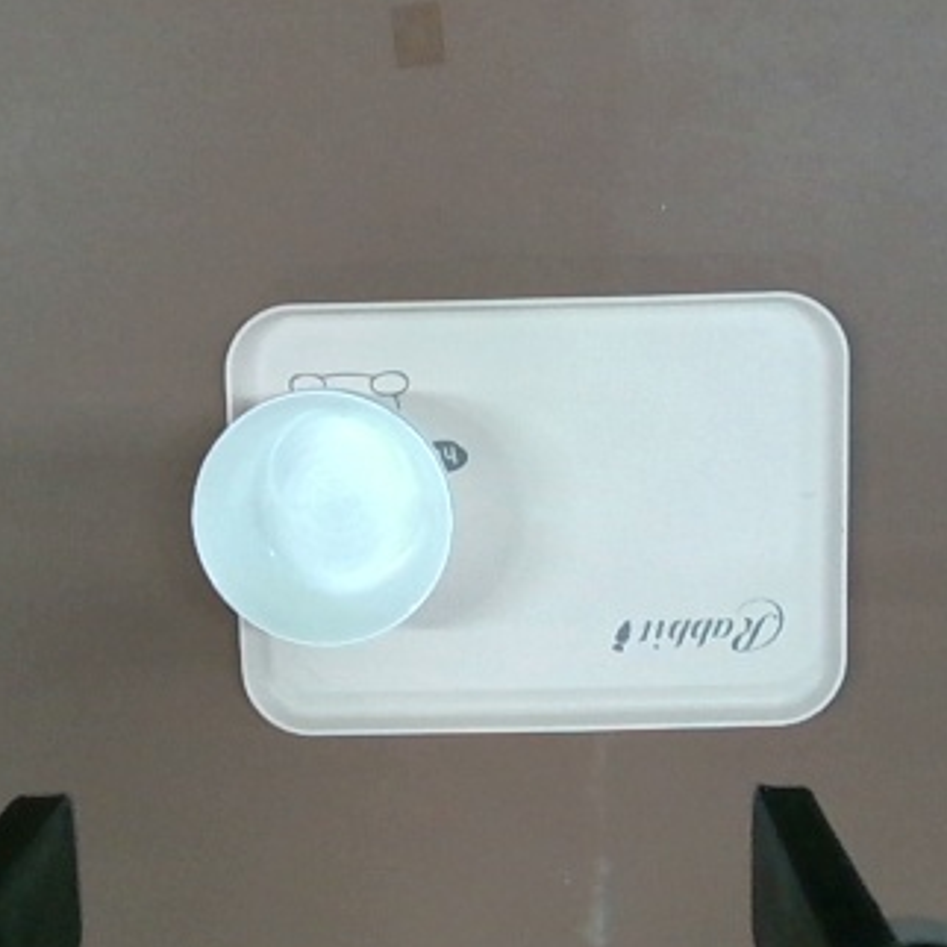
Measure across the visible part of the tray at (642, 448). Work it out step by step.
Actual size ≈ 22.2 cm
Edges: (534, 299), (546, 732)
Size in pixels = √((546 - 534)² + (732 - 299)²) = 433 px
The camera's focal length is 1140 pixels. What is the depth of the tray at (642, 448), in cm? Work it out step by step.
Distance from the camera = focal length · actual size / size in pixels = 1140 · 22.2 / 433 = 58.4 cm
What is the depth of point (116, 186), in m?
0.562
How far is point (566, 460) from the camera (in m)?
0.572
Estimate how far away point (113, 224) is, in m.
0.564
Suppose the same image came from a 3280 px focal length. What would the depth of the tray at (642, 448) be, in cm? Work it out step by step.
Distance from the camera = focal length · actual size / size in pixels = 3280 · 22.2 / 433 = 168.2 cm
